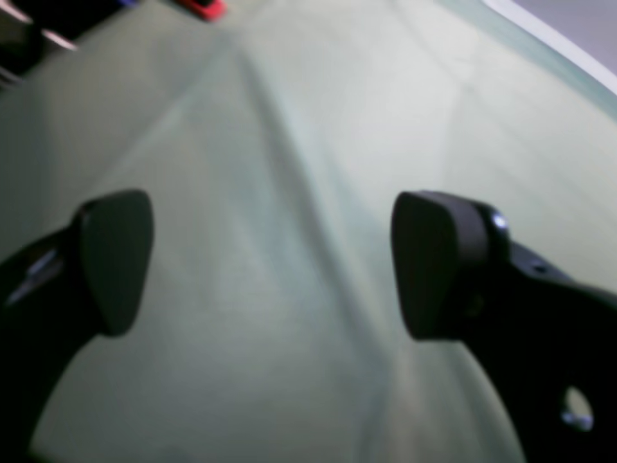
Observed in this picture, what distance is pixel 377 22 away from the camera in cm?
44.9

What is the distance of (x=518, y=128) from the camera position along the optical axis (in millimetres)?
439

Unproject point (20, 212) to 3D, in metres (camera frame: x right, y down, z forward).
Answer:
(-0.195, -0.013, 0.219)

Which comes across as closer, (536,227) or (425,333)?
(425,333)

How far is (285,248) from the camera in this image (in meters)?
0.270

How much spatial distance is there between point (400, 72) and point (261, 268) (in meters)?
0.301

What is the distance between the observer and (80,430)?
0.180 m

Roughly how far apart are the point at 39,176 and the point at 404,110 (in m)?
0.346

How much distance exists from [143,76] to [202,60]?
6.0 centimetres

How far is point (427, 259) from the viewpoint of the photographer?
0.084 metres

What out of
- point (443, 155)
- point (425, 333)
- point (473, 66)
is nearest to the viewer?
point (425, 333)

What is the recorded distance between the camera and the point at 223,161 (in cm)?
28.8

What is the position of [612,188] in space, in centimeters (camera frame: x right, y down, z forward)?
(35.6, -5.1, 44.3)

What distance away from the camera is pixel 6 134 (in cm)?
23.9

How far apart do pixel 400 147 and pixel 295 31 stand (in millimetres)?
179

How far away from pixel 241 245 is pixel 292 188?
0.071 m

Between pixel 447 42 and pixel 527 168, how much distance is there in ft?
0.656

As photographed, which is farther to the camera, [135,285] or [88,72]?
[88,72]

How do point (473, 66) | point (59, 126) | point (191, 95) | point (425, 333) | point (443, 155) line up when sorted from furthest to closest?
point (473, 66) → point (443, 155) → point (191, 95) → point (59, 126) → point (425, 333)

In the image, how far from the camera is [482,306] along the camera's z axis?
7.8 centimetres

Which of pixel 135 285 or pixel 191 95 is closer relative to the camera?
pixel 135 285

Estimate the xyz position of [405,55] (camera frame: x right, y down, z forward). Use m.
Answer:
(0.116, -0.212, 0.435)

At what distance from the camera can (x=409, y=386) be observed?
0.827ft
